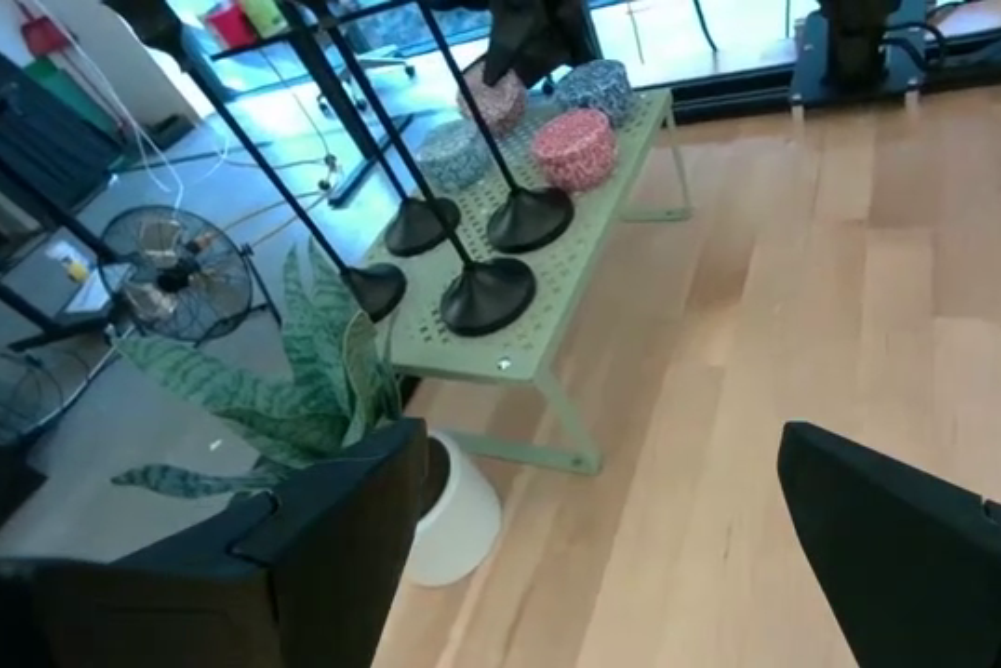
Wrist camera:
Any idea how wide the small pink woven ball at x=573, y=138 is?
2.3 in

how far away is the small pink woven ball at x=573, y=138 from the black candle stick holder at x=529, y=222
2.8 in

distance from camera to the small pink woven ball at x=573, y=138?
17.4 in

